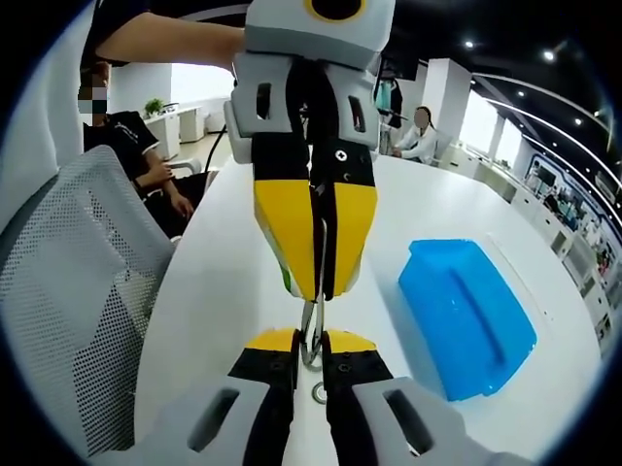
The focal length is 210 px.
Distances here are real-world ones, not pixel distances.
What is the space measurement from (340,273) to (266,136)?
62 mm

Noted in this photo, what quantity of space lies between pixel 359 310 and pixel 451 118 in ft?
14.954

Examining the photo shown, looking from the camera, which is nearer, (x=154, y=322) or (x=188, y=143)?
(x=154, y=322)

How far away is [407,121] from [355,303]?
257.6 centimetres

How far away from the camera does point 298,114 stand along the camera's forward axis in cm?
8.4

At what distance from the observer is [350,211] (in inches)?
3.16

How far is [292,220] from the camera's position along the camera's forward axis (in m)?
0.073

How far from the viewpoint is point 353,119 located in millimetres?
88

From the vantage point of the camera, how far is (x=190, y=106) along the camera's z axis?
10.251ft

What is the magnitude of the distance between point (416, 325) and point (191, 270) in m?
0.238

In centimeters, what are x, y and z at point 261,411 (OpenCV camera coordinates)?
(-1.4, 4.9, 4.1)

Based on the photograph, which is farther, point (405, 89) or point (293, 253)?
point (405, 89)

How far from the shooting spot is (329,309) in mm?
181

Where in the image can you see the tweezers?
(311, 321)

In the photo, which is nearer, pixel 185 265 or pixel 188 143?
pixel 185 265

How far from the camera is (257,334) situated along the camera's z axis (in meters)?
0.153

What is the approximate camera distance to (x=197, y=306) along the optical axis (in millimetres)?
161

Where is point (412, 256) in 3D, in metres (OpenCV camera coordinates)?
(0.100, 0.019, 0.187)
